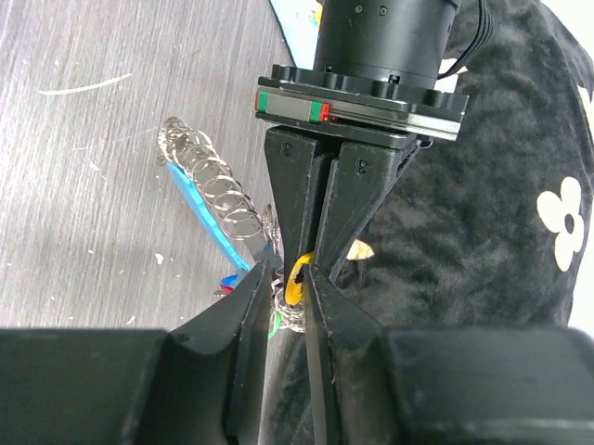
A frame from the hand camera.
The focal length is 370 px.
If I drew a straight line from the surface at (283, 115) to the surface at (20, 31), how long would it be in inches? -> 11.9
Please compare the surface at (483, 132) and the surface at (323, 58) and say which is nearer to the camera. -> surface at (323, 58)
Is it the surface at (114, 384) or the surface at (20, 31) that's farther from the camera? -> surface at (20, 31)
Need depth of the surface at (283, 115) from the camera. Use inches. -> 5.7
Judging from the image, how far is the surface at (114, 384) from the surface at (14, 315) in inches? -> 13.8
